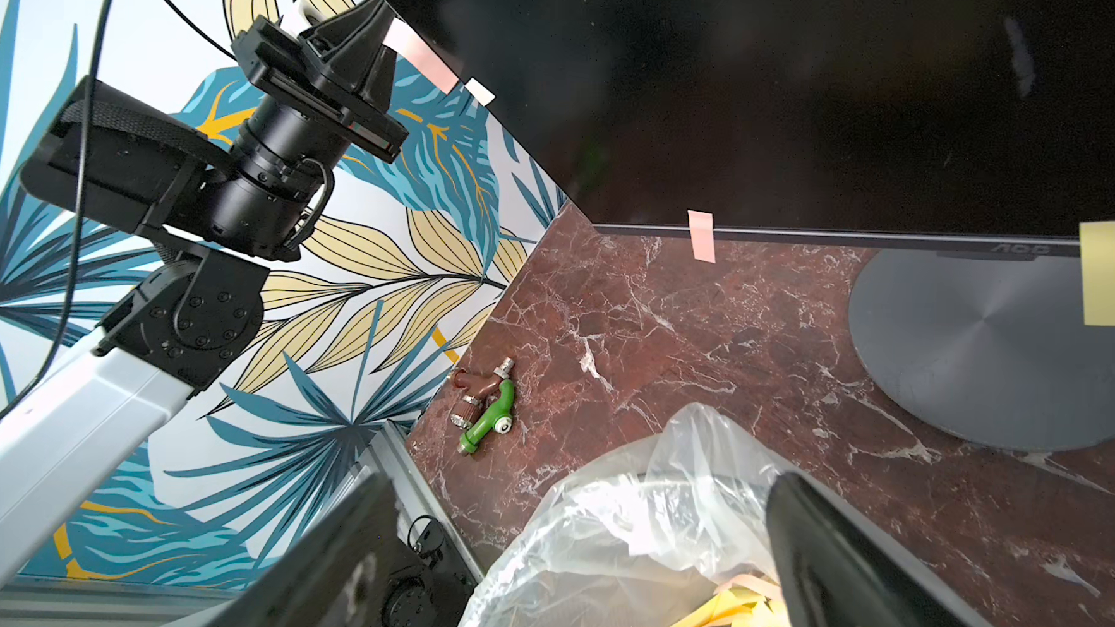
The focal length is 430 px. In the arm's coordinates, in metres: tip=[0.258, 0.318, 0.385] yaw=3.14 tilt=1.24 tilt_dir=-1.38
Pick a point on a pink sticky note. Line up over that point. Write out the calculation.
Pink sticky note: at (421, 57)
Going straight down, the gripper lands at: (737, 574)
Gap right in the picture ~ -0.120 m
Gap up in the picture ~ 0.275 m
Picture right, in the arm's axes = (cos(yaw), sin(yaw)) = (cos(3.14), sin(3.14)) = (-1.000, 0.002)
Picture up, in the arm's axes = (-sin(yaw), cos(yaw)) = (-0.002, -1.000)
Move = gap right * picture right + gap up * picture up = -0.120 * (-1.000, 0.002) + 0.275 * (-0.002, -1.000) = (0.119, -0.275) m
Target = tip + move = (0.258, 0.318) + (0.119, -0.275) = (0.377, 0.043) m
Distance to move = sqrt(0.119**2 + (-0.275)**2) = 0.300 m
Lined up before moving (within 0.02 m)? 0.300 >= 0.02, so no
